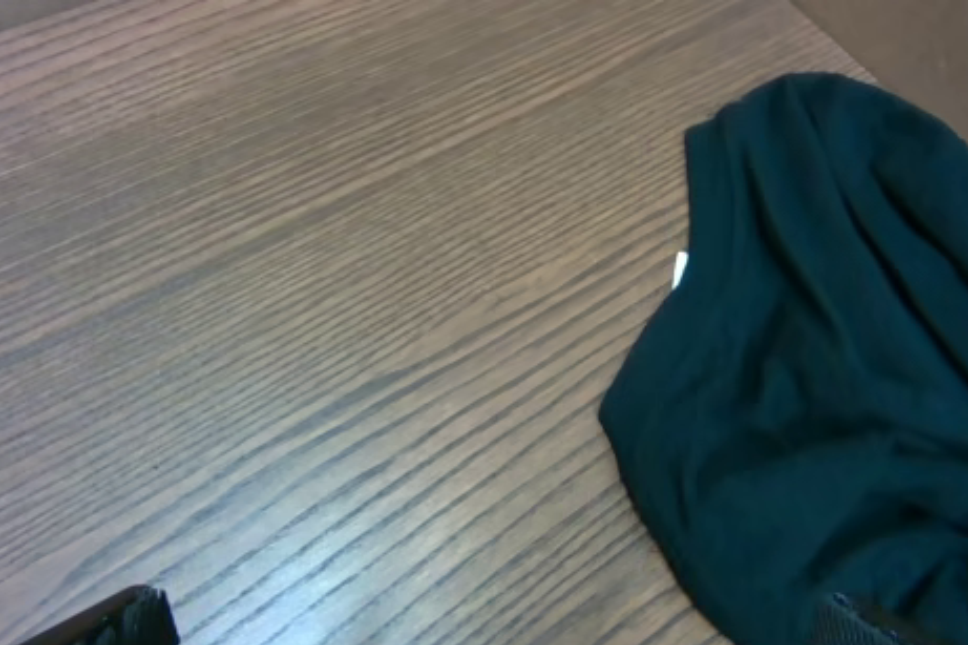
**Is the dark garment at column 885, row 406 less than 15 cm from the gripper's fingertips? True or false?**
False

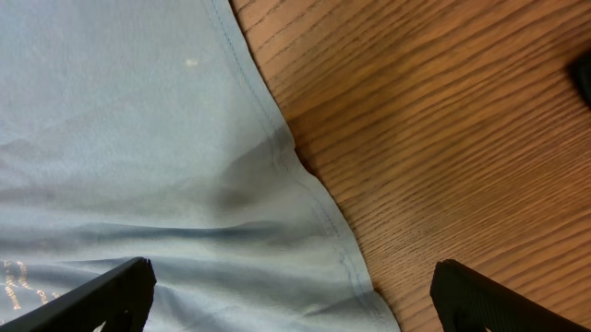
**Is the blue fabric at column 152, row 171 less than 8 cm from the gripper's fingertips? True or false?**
False

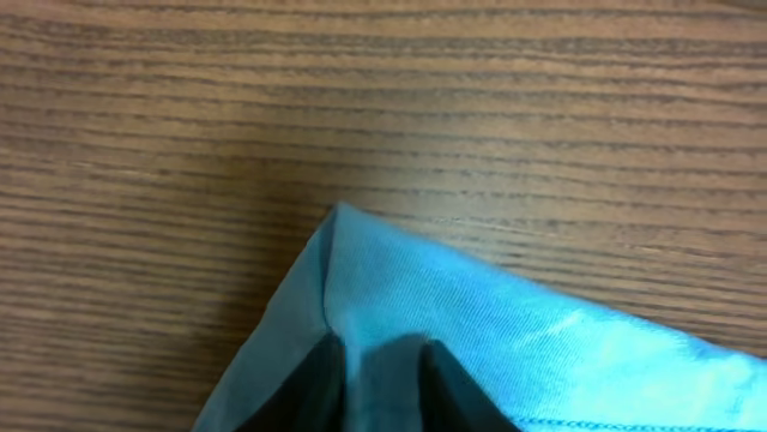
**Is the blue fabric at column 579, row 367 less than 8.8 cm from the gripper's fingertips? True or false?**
True

